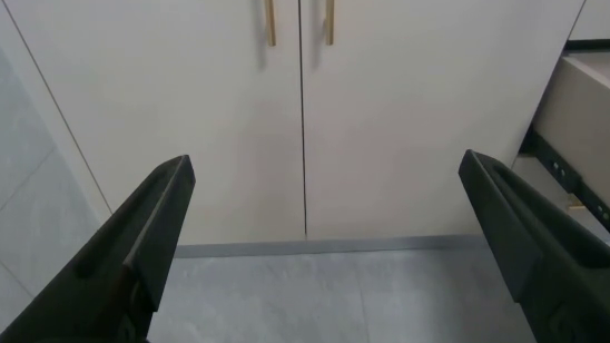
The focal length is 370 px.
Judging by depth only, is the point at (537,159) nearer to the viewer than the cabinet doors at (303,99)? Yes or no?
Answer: No
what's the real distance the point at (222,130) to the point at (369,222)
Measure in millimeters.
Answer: Approximately 376 millimeters
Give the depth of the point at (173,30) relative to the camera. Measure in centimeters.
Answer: Approximately 50.4 centimeters
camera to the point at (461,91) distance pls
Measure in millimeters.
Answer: Approximately 594 millimeters
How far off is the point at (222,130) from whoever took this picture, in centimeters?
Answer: Approximately 61.3 centimeters
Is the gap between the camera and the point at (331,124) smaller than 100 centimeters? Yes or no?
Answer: Yes
